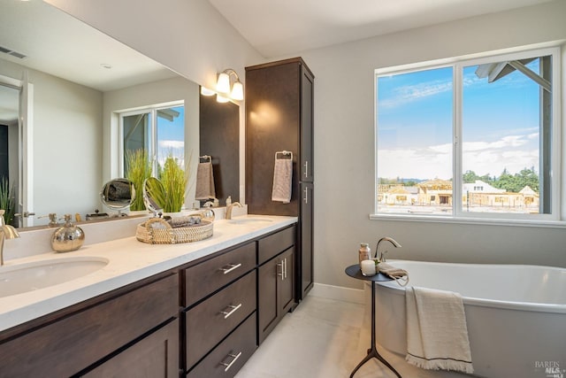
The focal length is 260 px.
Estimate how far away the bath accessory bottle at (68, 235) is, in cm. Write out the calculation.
Endpoints: (67, 214), (67, 252)
Physical span ≈ 16.3 cm
Span in the image = 252 − 214 = 38 px
Distance from the camera = focal length × physical span ÷ span in the image = 260 × 16.3 ÷ 38 = 111.5 cm
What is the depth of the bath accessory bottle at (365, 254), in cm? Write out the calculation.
Endpoints: (361, 242), (361, 262)
Physical span ≈ 13.3 cm
Span in the image = 262 − 242 = 20 px
Distance from the camera = focal length × physical span ÷ span in the image = 260 × 13.3 ÷ 20 = 172.9 cm
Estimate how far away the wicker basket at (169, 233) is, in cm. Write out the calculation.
Endpoints: (136, 230), (213, 230)
Physical span ≈ 38.5 cm
Span in the image = 213 − 136 = 77 px
Distance from the camera = focal length × physical span ÷ span in the image = 260 × 38.5 ÷ 77 = 130.0 cm
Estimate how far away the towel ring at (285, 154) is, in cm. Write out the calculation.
Endpoints: (274, 154), (293, 155)
Physical span ≈ 17.1 cm
Span in the image = √((293 − 274)² + (155 − 154)²) = 19 px
Distance from the camera = focal length × physical span ÷ span in the image = 260 × 17.1 ÷ 19 = 234.0 cm
